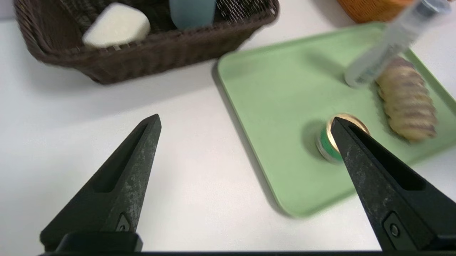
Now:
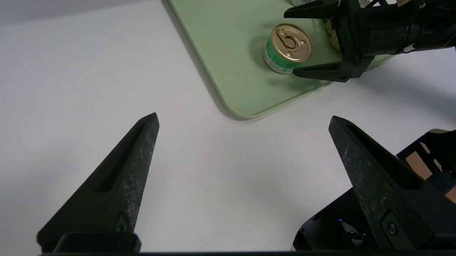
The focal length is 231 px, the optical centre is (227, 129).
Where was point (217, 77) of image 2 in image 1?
[269, 168]
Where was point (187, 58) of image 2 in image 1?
[239, 147]
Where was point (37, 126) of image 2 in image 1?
hidden
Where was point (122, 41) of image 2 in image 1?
[180, 131]
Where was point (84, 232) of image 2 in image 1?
on the gripper
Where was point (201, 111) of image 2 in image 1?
[252, 206]
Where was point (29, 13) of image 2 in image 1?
[106, 108]
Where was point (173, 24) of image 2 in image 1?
[227, 111]
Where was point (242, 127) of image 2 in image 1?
[294, 225]
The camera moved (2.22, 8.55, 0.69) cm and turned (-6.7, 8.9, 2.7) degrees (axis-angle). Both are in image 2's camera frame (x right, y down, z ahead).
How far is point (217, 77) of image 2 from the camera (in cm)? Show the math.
Match in image 1: (269, 168)
Lens distortion: small
Corrected for the turn = (269, 168) rotated by (6.7, -8.9, -2.7) degrees = (233, 139)
Shift in y = 139 - 77 = 62 px
Pixels from centre = 139 - 129 = 10 px
Depth = (focal length * move down - pixels from centre * move ahead) / shift = (231 * 8.55 - 10 * 0.69) / 62 = (1975.05 - 6.9) / 62 = 1968.15 / 62 = 31.7 cm
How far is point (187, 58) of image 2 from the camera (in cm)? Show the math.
Match in image 1: (239, 147)
Lens distortion: small
Corrected for the turn = (239, 147) rotated by (6.7, -8.9, -2.7) degrees = (203, 120)
Shift in y = 120 - 58 = 62 px
Pixels from centre = 120 - 129 = -9 px
Depth = (focal length * move down - pixels from centre * move ahead) / shift = (231 * 8.55 - (-9) * 0.69) / 62 = (1975.05 - (-6.21)) / 62 = 1981.26 / 62 = 32.0 cm
